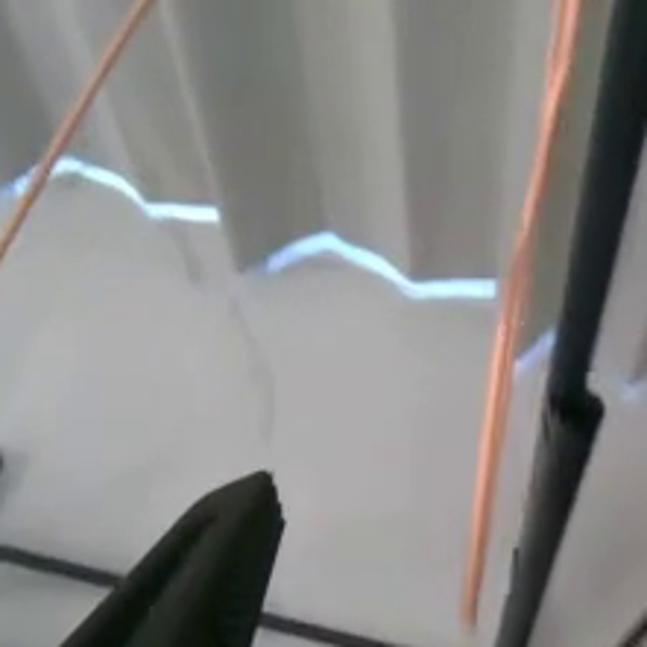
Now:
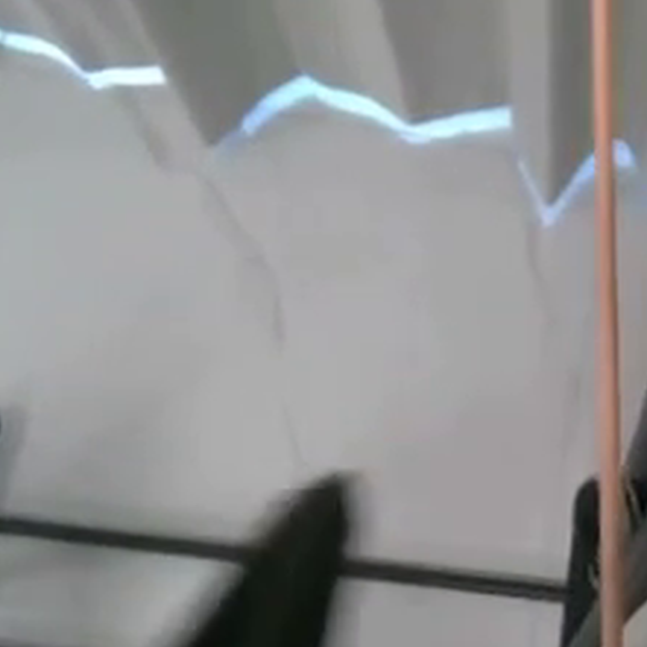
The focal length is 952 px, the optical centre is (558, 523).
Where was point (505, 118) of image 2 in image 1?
[491, 288]
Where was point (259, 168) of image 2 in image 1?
[278, 296]
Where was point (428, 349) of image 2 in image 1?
[397, 457]
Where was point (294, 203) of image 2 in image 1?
[302, 327]
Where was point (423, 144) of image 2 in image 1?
[420, 300]
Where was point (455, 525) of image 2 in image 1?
[395, 606]
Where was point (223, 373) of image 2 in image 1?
[214, 451]
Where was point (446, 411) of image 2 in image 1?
[403, 509]
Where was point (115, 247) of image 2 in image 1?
[142, 338]
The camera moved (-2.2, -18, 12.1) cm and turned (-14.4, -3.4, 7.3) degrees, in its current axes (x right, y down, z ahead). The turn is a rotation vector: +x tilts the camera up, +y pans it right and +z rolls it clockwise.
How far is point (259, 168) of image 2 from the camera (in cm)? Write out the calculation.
Same point in image 1: (278, 296)
Lens distortion: small
With the camera's turn undone = (278, 296) rotated by (14.4, 3.4, -7.3) degrees = (271, 67)
Shift in y = 67 − 168 = -101 px
Pixels from centre = 67 − 523 = -456 px
Depth = (focal length × move down − pixels from centre × move ahead) / shift = (952 × (-18) − (-456) × 12.1) / (-101) = (-17136 − (-5517.6)) / (-101) = -11618.4 / (-101) = 115.0 cm
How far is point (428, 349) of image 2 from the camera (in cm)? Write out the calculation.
Same point in image 1: (397, 457)
Lens distortion: small
With the camera's turn undone = (397, 457) rotated by (14.4, 3.4, -7.3) degrees = (425, 228)
Shift in y = 228 − 349 = -121 px
Pixels from centre = 228 − 523 = -295 px
Depth = (focal length × move down − pixels from centre × move ahead) / shift = (952 × (-18) − (-295) × 12.1) / (-121) = (-17136 − (-3569.5)) / (-121) = -13566.5 / (-121) = 112.1 cm
